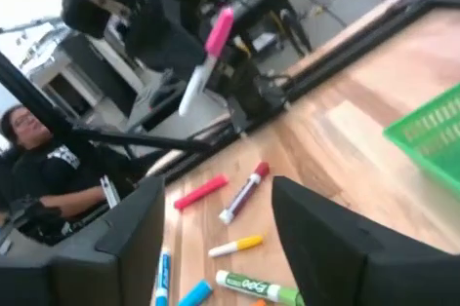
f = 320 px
### is the pink-capped marker at pixel (220, 33) left of my fingertips? (Y/N)
N

### gripper needs to line up with the green bin at pixel (445, 134). which way should it move sideways, left or right?
right

### right or left: which way should the yellow cap at pixel (252, 241) be moved, in this photo, to come into line with the gripper?
left

### which way does the yellow cap at pixel (252, 241) move in the image to get to the pink-capped marker at pixel (220, 33), up or down?
up

### quick depth q: does the yellow cap at pixel (252, 241) need to go farther from the cam or closer to the cam to get to the pink-capped marker at pixel (220, 33)?
closer

### Would the fingertips stop short of the green bin at pixel (445, 134) with the gripper advancing 40 cm? (Y/N)
N

### On the screen, to get to the yellow cap at pixel (252, 241), which vertical direction does the green bin at pixel (445, 134) need to take?
down

